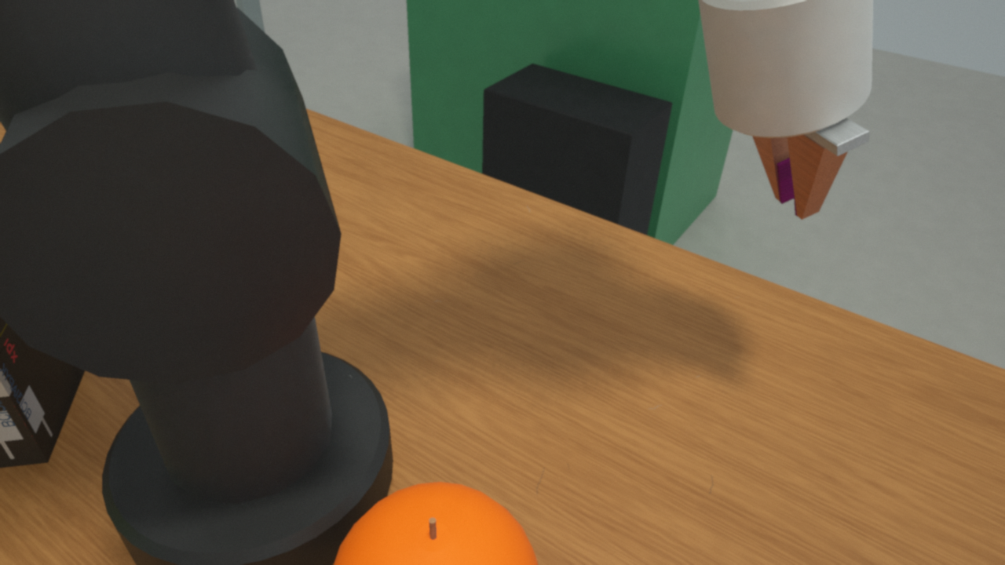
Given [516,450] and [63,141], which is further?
[516,450]

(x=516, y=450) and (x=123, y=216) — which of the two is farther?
(x=516, y=450)

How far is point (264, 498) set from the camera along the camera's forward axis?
311mm

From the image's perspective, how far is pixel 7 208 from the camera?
0.185m

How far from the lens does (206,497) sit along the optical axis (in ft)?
1.009

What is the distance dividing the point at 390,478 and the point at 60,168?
22.2 centimetres

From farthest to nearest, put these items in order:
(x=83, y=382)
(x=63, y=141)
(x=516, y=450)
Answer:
(x=83, y=382) → (x=516, y=450) → (x=63, y=141)

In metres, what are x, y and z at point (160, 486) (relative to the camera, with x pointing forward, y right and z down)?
(0.314, -0.153, 0.092)

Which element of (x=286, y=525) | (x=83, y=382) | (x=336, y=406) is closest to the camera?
(x=286, y=525)

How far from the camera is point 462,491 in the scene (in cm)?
27.6

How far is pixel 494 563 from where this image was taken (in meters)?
0.251

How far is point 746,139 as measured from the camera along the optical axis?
280.7 centimetres

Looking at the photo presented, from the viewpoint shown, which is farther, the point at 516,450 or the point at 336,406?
the point at 516,450

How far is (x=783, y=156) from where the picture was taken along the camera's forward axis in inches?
14.02

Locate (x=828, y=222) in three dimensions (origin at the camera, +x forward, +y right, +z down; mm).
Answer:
(2334, 1089, -201)

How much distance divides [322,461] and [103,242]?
0.162 meters

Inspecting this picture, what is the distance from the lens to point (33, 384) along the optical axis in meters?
0.354

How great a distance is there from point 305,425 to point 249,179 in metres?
0.141

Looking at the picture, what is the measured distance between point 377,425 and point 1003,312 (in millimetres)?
2212

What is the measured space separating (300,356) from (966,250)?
2.495 meters

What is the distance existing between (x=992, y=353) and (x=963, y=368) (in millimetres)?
1735

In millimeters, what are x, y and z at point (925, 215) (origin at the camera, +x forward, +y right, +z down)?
(2390, 1446, -230)

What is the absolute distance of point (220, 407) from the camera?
0.272m
